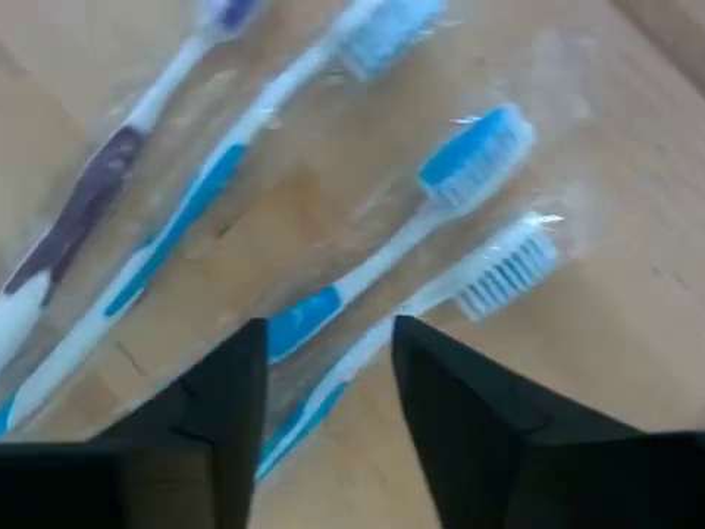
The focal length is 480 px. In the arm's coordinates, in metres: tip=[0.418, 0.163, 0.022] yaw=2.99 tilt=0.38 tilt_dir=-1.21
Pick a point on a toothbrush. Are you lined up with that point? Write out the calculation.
Toothbrush: at (376, 28)
Spot straight below the gripper: (348, 326)
Gap right in the image ~ 0.007 m
Gap up in the image ~ 0.078 m
Image right, in the arm's axes = (cos(yaw), sin(yaw)) = (cos(2.99), sin(2.99)) = (-0.989, 0.151)
Image up, in the arm's axes = (-sin(yaw), cos(yaw)) = (-0.151, -0.989)
Move = gap right * image right + gap up * image up = 0.007 * (-0.989, 0.151) + 0.078 * (-0.151, -0.989) = (-0.019, -0.076) m
Goal = tip + move = (0.418, 0.163) + (-0.019, -0.076) = (0.399, 0.087) m
Length of the move = sqrt((-0.019)**2 + (-0.076)**2) = 0.078 m
Lined up (within 0.02 m)? 0.078 >= 0.02, so no
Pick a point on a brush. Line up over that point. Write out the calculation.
Brush: at (507, 266)
Spot straight below the gripper: (348, 326)
Gap right in the image ~ 0.040 m
Gap up in the image ~ 0.016 m
Image right, in the arm's axes = (cos(yaw), sin(yaw)) = (cos(2.99), sin(2.99)) = (-0.989, 0.151)
Image up, in the arm's axes = (-sin(yaw), cos(yaw)) = (-0.151, -0.989)
Move = gap right * image right + gap up * image up = 0.040 * (-0.989, 0.151) + 0.016 * (-0.151, -0.989) = (-0.042, -0.010) m
Goal = tip + move = (0.418, 0.163) + (-0.042, -0.010) = (0.376, 0.153) m
Length of the move = sqrt((-0.042)**2 + (-0.010)**2) = 0.043 m
Already lined up (within 0.02 m)? 0.043 >= 0.02, so no
